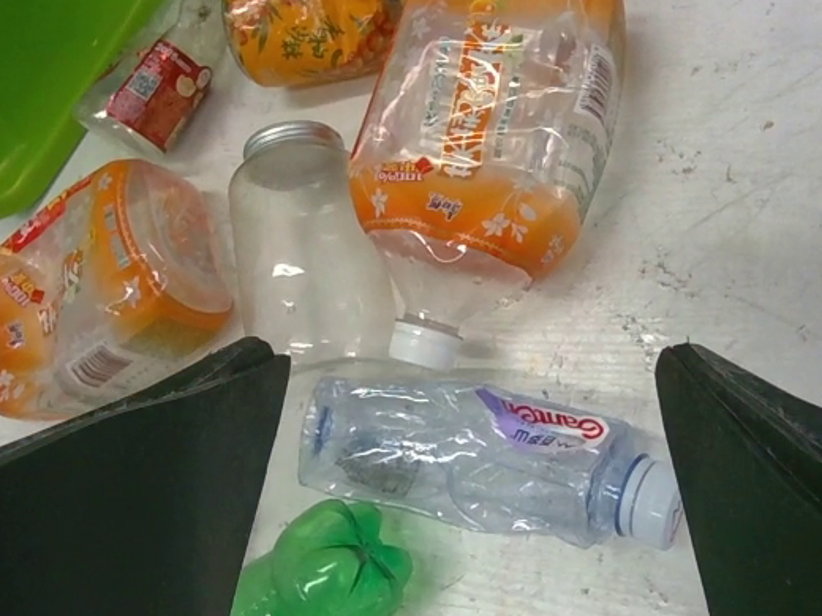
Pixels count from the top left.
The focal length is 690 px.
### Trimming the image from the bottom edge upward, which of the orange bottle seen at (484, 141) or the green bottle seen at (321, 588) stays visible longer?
the orange bottle

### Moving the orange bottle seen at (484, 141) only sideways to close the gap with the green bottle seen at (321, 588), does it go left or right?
left

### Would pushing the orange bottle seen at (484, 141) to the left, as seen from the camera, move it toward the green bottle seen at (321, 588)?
yes

